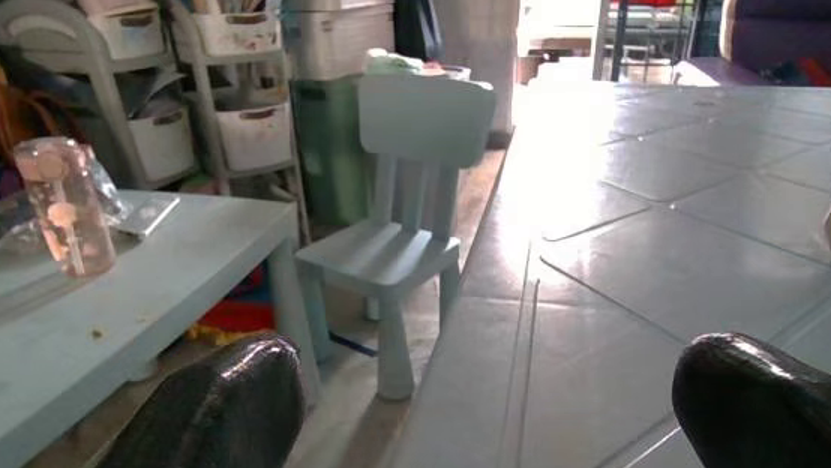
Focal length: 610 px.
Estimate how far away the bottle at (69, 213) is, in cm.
82.2
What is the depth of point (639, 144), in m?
0.49
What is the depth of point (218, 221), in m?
1.06
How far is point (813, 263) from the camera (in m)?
0.29
